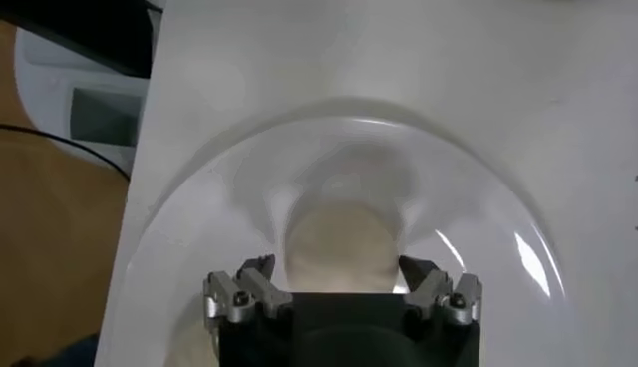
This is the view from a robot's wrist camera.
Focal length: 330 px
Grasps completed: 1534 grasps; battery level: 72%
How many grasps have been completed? 1534 grasps
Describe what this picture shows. A black and metallic robotic gripper is positioned over a glossy white plate holding a pale, rounded item, on a white table with a brown floor visible at the left.
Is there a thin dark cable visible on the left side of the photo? Yes, there is.
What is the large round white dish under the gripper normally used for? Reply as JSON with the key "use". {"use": "holding or serving food"}
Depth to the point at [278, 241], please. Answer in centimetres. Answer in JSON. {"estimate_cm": 24.6}
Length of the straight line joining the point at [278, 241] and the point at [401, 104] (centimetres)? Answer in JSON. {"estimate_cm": 14.5}
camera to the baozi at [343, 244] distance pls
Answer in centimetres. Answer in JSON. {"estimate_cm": 24.4}
